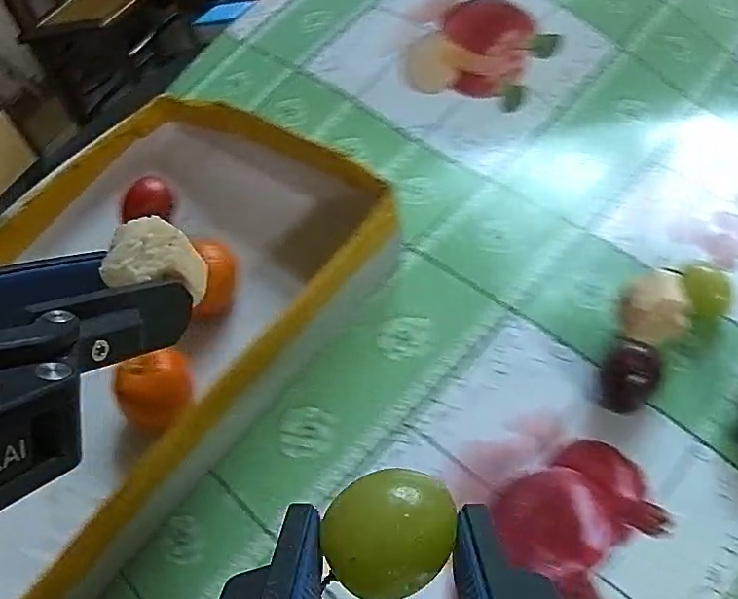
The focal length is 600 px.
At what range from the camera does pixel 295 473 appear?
0.751ft

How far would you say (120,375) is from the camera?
0.232m

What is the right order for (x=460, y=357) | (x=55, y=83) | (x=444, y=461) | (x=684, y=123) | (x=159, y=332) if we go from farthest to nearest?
(x=55, y=83) > (x=684, y=123) > (x=460, y=357) > (x=444, y=461) > (x=159, y=332)

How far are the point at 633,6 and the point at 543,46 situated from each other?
7.7 cm

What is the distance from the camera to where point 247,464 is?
23.5 centimetres

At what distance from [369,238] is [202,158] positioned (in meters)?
0.149

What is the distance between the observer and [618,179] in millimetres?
289

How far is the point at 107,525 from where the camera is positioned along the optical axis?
0.607 ft

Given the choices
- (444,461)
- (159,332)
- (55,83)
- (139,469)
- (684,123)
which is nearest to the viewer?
(159,332)

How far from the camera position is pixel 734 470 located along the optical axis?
0.641 feet

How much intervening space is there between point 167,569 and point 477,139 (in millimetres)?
263

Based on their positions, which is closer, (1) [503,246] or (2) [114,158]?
(1) [503,246]

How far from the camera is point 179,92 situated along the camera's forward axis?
37.5 centimetres

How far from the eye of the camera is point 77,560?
179 mm

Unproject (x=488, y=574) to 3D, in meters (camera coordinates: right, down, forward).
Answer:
(0.020, 0.045, 0.091)

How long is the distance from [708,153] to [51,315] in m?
0.322

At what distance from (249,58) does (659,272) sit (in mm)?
288

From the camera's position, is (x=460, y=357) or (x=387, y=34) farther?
(x=387, y=34)

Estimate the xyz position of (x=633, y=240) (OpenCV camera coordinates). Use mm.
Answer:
(125, -30, 265)

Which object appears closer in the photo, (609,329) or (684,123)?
(609,329)

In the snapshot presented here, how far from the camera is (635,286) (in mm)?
220

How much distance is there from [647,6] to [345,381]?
0.313m

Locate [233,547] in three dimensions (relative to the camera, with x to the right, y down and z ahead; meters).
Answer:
(-0.053, 0.095, 0.214)
